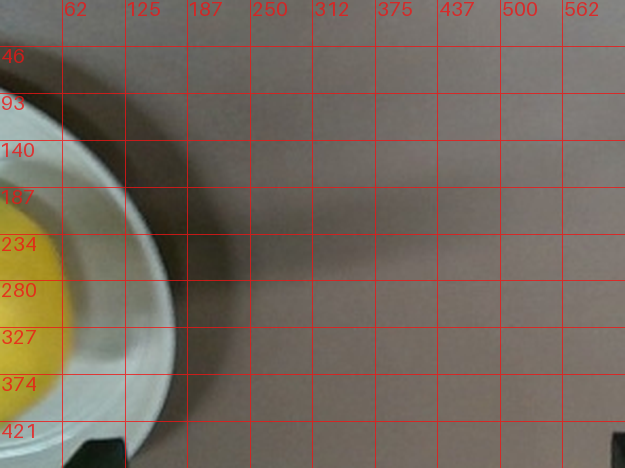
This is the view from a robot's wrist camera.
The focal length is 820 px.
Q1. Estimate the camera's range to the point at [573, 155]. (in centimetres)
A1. Around 29.7 centimetres.

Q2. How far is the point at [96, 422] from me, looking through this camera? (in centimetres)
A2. Around 35.7 centimetres.

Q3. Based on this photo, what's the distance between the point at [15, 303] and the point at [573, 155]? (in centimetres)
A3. Around 20.4 centimetres.

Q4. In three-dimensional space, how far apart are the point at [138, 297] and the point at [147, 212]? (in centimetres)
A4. Around 3.3 centimetres.

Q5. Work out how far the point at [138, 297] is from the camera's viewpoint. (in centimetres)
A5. Around 33.3 centimetres.

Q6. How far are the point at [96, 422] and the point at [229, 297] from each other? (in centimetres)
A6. Around 7.6 centimetres.

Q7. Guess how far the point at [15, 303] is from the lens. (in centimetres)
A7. Around 29.8 centimetres.

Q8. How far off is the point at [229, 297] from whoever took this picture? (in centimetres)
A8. Around 34.1 centimetres.

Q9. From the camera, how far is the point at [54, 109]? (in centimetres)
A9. Around 31.8 centimetres.

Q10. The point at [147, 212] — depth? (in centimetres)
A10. Around 33.0 centimetres.

